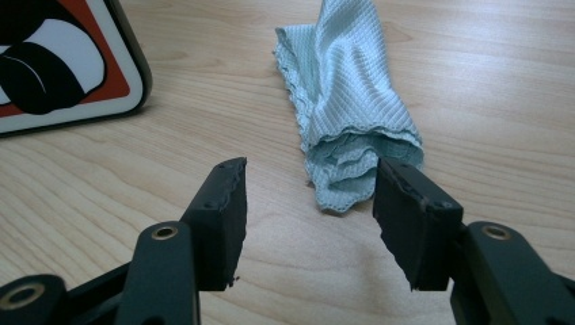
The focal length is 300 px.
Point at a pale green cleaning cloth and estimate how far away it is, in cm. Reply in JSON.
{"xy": [358, 129], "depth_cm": 13.9}
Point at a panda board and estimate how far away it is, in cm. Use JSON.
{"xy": [76, 76], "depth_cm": 18.8}
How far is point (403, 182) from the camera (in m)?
0.080
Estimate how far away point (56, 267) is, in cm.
15.3
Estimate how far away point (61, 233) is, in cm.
16.4
